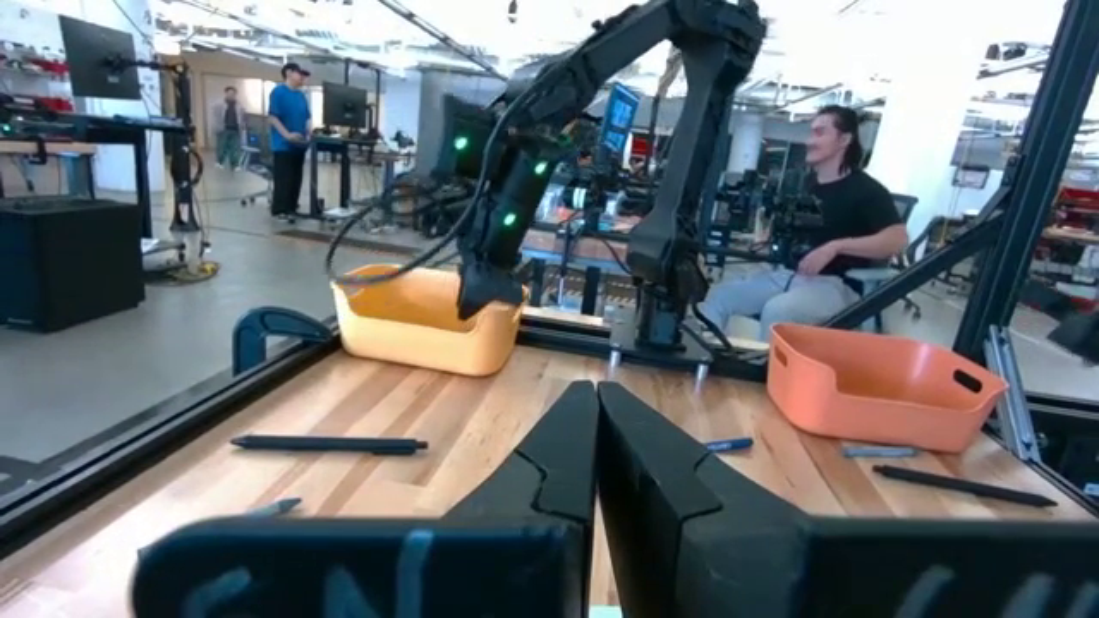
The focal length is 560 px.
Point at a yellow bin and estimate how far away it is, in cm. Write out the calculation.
Location: (402, 327)
Edges: (336, 302), (515, 333)
Size in pixels = √((515 - 336)² + (333 - 302)²) = 182 px
Physical size ≈ 19.4 cm
Distance = focal length · physical size / size in pixels = 560 · 19.4 / 182 = 59.7 cm
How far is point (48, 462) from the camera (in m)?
1.73
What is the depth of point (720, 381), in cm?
66.4
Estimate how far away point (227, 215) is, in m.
4.95
